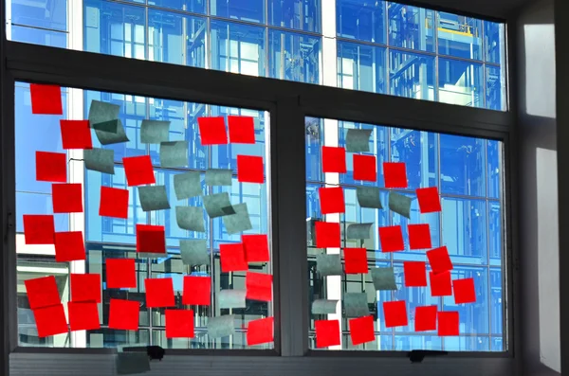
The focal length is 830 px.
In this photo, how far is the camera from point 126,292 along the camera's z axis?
2508 mm

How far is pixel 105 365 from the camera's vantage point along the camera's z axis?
7.91 ft

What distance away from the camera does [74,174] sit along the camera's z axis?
2.48m

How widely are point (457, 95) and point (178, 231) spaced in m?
1.22

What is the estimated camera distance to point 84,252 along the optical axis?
2.46 metres

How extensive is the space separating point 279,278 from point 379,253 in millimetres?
401

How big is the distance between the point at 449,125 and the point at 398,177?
31 centimetres

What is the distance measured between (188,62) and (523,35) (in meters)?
1.32

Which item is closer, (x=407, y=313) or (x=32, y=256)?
(x=32, y=256)

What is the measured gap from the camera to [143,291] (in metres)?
2.53

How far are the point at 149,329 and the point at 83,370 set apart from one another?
0.77ft

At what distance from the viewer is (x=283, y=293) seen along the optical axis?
106 inches

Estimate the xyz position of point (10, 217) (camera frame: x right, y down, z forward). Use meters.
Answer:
(-0.78, 0.08, 2.38)

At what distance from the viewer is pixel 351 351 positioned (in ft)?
9.14

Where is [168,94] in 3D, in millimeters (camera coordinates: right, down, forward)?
(-370, -299, 2650)

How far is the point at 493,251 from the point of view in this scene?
3131 mm

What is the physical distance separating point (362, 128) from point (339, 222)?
13.9 inches

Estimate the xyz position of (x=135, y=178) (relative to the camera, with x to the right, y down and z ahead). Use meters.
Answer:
(-0.46, -0.03, 2.56)

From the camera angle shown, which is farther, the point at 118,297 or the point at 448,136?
the point at 448,136

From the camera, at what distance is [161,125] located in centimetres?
262
